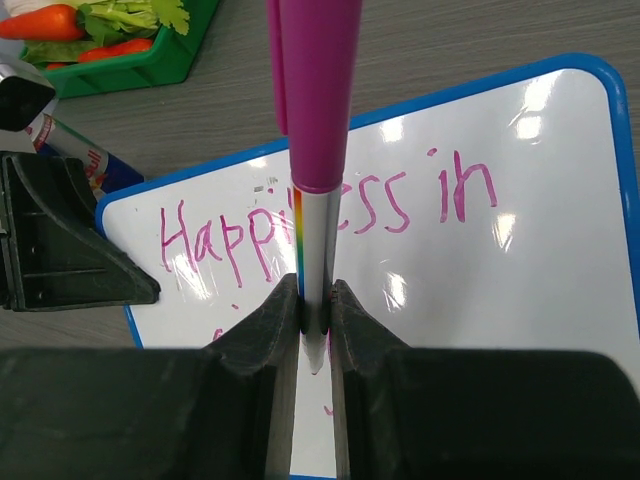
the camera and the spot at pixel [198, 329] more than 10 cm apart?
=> Yes.
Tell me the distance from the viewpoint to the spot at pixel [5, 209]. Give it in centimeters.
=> 23.2 cm.
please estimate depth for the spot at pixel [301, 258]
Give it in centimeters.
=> 10.0 cm.
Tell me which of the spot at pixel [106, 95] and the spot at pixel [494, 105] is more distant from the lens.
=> The spot at pixel [106, 95].
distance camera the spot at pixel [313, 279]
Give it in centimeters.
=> 10.7 cm.
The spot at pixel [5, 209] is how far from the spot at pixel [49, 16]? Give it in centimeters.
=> 44.7 cm.
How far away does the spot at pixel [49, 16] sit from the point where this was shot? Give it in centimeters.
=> 52.7 cm.
